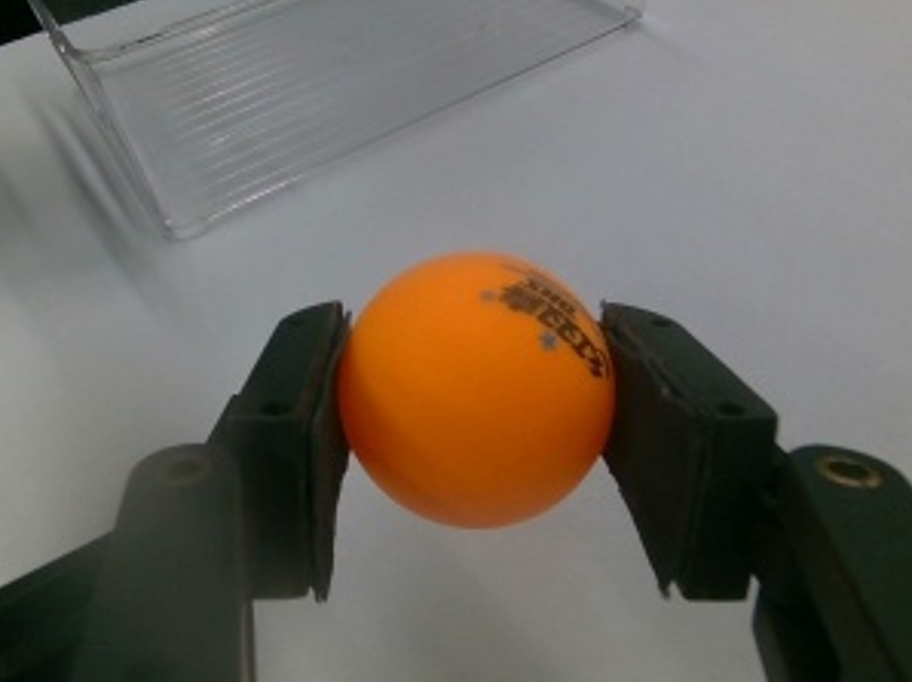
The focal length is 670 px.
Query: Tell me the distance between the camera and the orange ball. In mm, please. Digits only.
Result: 75
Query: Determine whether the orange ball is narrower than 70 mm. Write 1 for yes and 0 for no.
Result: 1
